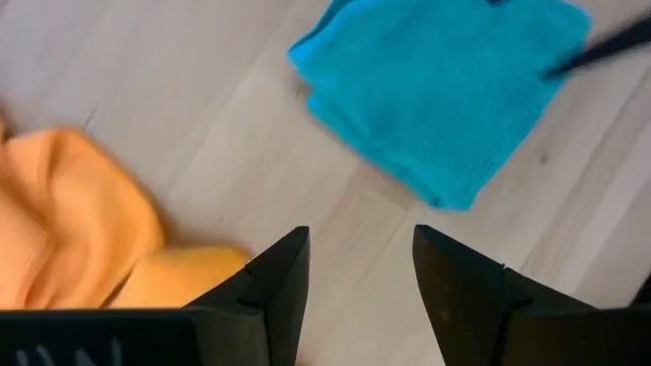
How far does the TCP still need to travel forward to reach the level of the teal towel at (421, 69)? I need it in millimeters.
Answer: roughly 137 mm
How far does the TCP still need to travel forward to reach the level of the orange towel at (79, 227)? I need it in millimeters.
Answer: roughly 83 mm
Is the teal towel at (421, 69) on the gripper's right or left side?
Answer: right
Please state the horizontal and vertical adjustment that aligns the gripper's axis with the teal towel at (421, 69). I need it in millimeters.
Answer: right by 52 mm, up by 54 mm
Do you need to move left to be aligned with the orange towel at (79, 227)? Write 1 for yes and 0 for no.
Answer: 1
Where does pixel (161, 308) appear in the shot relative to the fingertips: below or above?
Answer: below
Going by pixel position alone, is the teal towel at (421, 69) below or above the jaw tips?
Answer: above
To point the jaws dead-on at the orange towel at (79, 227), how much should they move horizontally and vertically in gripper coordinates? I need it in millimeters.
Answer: left by 163 mm, down by 37 mm
